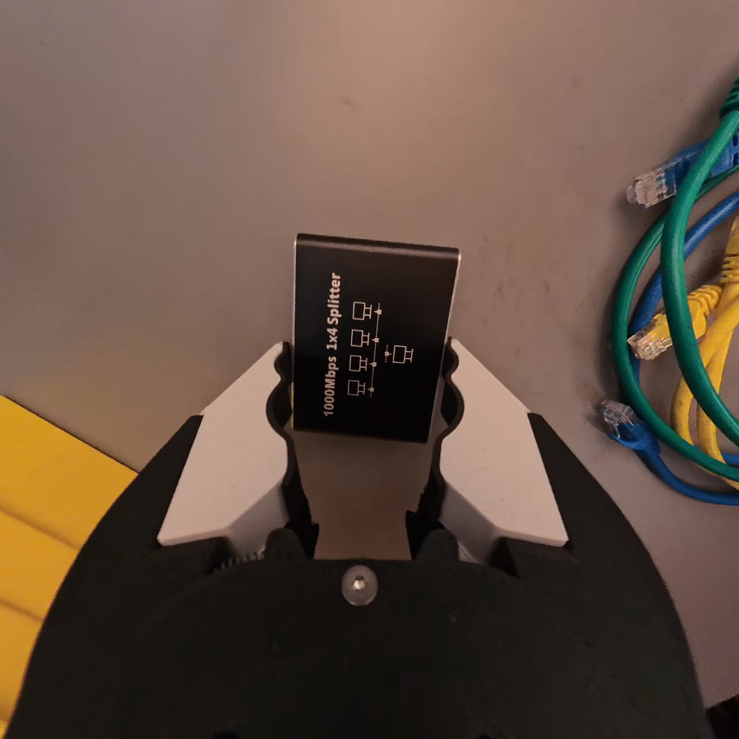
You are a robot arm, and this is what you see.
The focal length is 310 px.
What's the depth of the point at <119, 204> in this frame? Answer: 138 mm
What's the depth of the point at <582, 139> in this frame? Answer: 125 mm
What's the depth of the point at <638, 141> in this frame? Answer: 124 mm
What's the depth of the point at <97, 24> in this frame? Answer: 118 mm
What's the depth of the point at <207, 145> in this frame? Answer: 130 mm
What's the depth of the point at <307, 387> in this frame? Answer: 133 mm
